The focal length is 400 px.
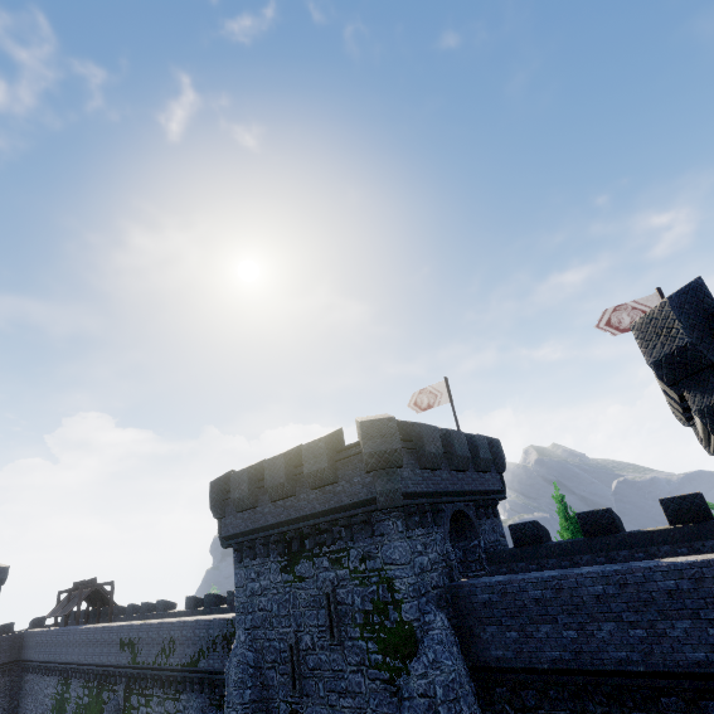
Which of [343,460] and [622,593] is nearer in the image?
[622,593]

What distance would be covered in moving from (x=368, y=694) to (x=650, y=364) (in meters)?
13.5

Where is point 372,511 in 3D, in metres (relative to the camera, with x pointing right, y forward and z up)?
(0.57, 14.48, -5.75)

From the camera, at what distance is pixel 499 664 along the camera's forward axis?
13.1 m

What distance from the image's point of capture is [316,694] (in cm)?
1430

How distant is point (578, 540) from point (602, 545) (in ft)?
2.72

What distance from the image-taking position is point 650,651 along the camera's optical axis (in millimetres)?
10819

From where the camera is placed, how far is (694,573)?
10.6 meters

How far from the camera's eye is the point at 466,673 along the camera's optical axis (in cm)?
1272

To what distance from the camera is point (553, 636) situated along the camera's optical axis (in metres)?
12.4

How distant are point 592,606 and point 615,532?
4630mm

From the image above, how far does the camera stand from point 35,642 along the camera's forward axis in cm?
4020

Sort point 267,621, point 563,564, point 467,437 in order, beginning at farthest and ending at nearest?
1. point 467,437
2. point 267,621
3. point 563,564

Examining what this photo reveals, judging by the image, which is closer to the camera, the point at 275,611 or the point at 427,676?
the point at 427,676

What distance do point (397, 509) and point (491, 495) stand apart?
26.2 ft

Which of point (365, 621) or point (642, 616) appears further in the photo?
point (365, 621)

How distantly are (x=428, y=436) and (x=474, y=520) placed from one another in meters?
5.40

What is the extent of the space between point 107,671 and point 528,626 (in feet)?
110

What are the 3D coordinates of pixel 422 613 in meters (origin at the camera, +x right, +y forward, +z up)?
(2.22, 13.20, -8.74)

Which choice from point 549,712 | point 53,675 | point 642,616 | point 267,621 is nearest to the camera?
point 642,616

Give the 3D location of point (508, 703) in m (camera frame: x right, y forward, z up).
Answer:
(5.13, 13.11, -11.82)

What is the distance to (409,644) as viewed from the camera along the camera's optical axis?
12581 mm

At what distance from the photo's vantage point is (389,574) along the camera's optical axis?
1357cm
